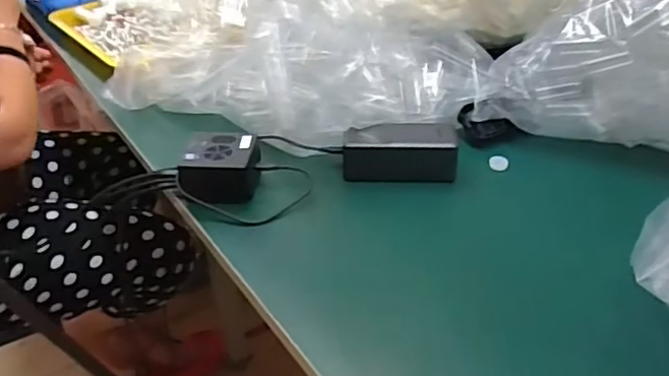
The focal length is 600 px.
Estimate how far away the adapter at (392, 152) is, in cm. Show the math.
Edge pixels: (342, 152), (457, 152)
Actual size ≈ 13.4 cm
Apparent size = 457 - 342 = 115 px
Depth = focal length * actual size / apparent size = 600 * 13.4 / 115 = 69.9 cm
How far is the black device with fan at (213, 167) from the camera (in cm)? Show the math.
Edge pixels: (177, 171), (260, 171)
Actual size ≈ 9.4 cm
Apparent size = 260 - 177 = 83 px
Depth = focal length * actual size / apparent size = 600 * 9.4 / 83 = 68.0 cm
